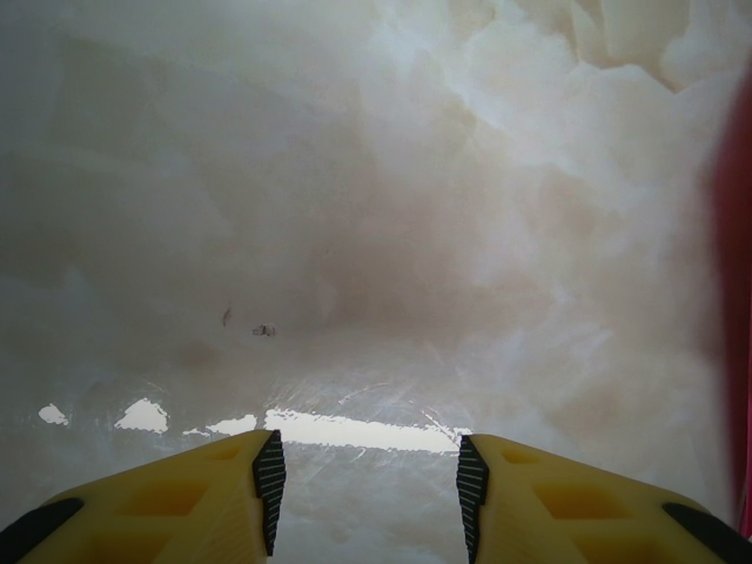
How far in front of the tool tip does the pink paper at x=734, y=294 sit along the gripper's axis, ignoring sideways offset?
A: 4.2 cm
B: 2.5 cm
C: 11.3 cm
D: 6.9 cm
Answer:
D
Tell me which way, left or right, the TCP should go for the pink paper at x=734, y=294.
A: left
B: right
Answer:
B
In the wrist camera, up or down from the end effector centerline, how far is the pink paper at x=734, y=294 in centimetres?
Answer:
up: 0.2 cm
